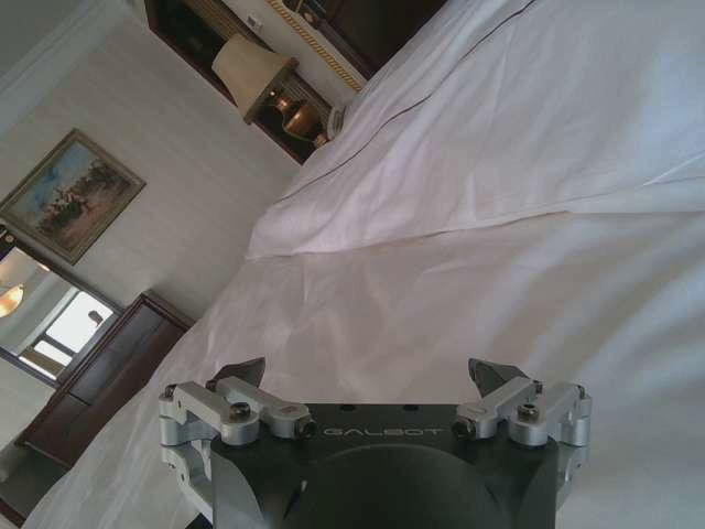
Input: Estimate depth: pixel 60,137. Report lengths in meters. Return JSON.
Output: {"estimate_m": 3.035}
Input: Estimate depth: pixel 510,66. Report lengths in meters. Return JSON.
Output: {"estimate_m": 0.328}
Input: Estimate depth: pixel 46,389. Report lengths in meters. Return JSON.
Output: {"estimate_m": 3.017}
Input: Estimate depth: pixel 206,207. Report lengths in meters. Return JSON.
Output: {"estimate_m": 3.376}
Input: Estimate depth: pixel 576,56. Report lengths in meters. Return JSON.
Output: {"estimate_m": 0.263}
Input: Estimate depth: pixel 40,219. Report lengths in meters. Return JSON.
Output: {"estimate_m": 3.000}
